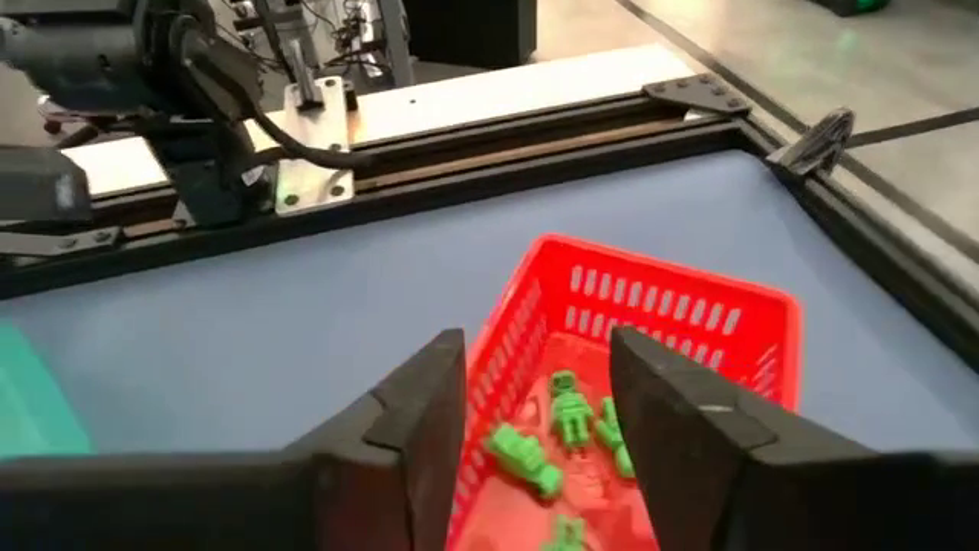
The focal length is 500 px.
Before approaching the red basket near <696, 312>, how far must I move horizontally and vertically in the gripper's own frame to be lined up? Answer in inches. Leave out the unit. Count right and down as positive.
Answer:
3.3, 1.5
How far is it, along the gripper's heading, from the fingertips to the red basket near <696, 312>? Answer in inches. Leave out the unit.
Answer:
4.2
